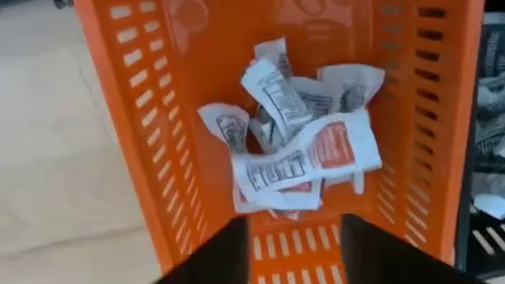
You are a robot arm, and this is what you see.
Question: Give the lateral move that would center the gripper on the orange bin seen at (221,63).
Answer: It comes to 2.6 cm to the left.

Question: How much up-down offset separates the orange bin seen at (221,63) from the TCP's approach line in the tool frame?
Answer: Nudge it 4.2 cm up.

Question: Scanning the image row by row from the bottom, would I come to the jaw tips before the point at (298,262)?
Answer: No.

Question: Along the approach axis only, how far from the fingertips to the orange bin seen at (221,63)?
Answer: Approximately 6.5 cm.

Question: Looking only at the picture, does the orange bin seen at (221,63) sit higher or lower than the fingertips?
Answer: In the picture, the orange bin seen at (221,63) appears higher than the fingertips.

